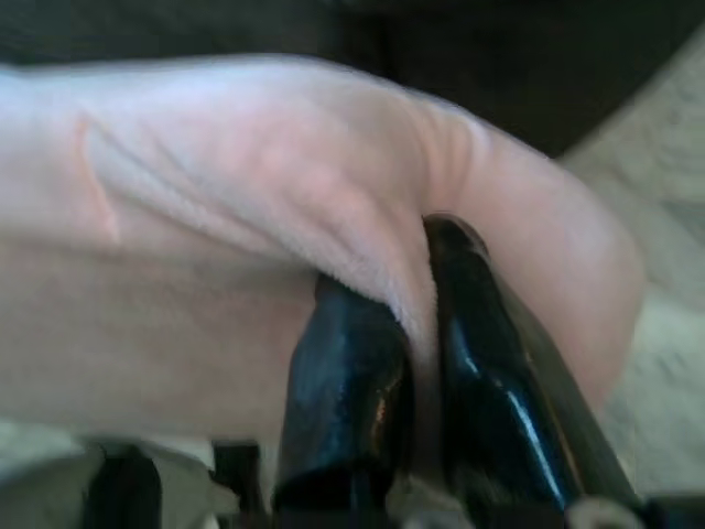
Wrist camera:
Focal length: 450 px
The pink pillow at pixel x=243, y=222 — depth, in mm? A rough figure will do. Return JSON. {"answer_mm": 69}
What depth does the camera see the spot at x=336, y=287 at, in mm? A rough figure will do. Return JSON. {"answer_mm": 63}
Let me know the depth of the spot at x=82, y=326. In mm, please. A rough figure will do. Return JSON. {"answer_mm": 95}
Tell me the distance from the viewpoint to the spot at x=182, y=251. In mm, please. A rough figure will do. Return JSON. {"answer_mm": 80}
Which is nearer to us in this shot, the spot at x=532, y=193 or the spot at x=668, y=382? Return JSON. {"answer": "spot at x=532, y=193"}
